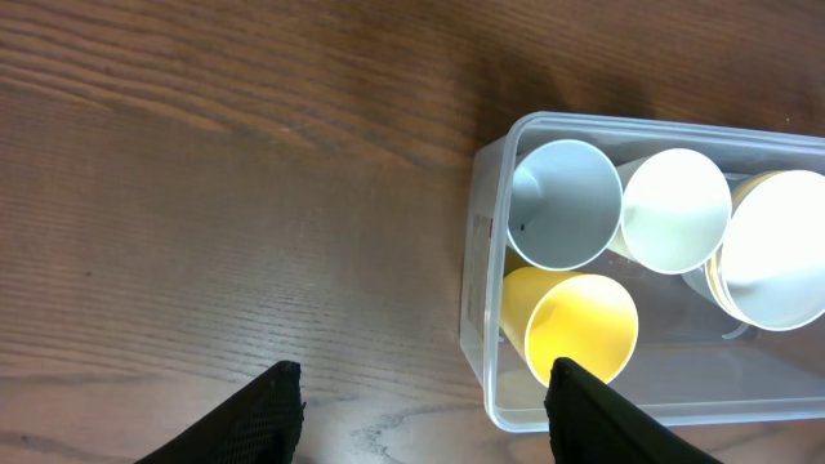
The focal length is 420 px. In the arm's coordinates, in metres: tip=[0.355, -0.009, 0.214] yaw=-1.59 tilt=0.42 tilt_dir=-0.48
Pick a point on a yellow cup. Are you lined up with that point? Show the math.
Yellow cup: at (569, 309)
Going straight down, the gripper lands at: (356, 251)
Gap right in the image ≈ 0.151 m
Gap up in the image ≈ -0.039 m
Image right, in the arm's axes = (cos(yaw), sin(yaw)) = (cos(-1.59), sin(-1.59)) = (-0.019, -1.000)
Image up, in the arm's axes = (-sin(yaw), cos(yaw)) = (1.000, -0.019)
Move = gap right × image right + gap up × image up = 0.151 × (-0.019, -1.000) + (-0.039) × (1.000, -0.019) = (-0.042, -0.150) m
New position = tip + move = (0.355, -0.009) + (-0.042, -0.150) = (0.313, -0.159) m
Length of the move = √((-0.042)² + (-0.150)²) = 0.156 m
Lined up (within 0.02 m)? 0.156 ≥ 0.02, so no
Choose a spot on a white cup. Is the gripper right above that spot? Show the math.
White cup: at (565, 200)
Going straight down, the gripper lands at: (356, 251)
Gap right in the image ≈ 0.144 m
Gap up in the image ≈ 0.040 m
Image right, in the arm's axes = (cos(yaw), sin(yaw)) = (cos(-1.59), sin(-1.59)) = (-0.019, -1.000)
Image up, in the arm's axes = (-sin(yaw), cos(yaw)) = (1.000, -0.019)
Move = gap right × image right + gap up × image up = 0.144 × (-0.019, -1.000) + 0.040 × (1.000, -0.019) = (0.037, -0.145) m
New position = tip + move = (0.355, -0.009) + (0.037, -0.145) = (0.392, -0.154) m
Length of the move = √(0.037² + (-0.145)²) = 0.150 m
Lined up (within 0.02 m)? 0.150 ≥ 0.02, so no
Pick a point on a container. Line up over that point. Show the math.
Container: at (709, 374)
Going straight down, the gripper lands at: (356, 251)
Gap right in the image ≈ 0.308 m
Gap up in the image ≈ -0.111 m
Image right, in the arm's axes = (cos(yaw), sin(yaw)) = (cos(-1.59), sin(-1.59)) = (-0.019, -1.000)
Image up, in the arm's axes = (-sin(yaw), cos(yaw)) = (1.000, -0.019)
Move = gap right × image right + gap up × image up = 0.308 × (-0.019, -1.000) + (-0.111) × (1.000, -0.019) = (-0.117, -0.306) m
New position = tip + move = (0.355, -0.009) + (-0.117, -0.306) = (0.238, -0.315) m
Length of the move = √((-0.117)² + (-0.306)²) = 0.328 m
Lined up to begin with (within 0.02 m)? 0.328 ≥ 0.02, so no
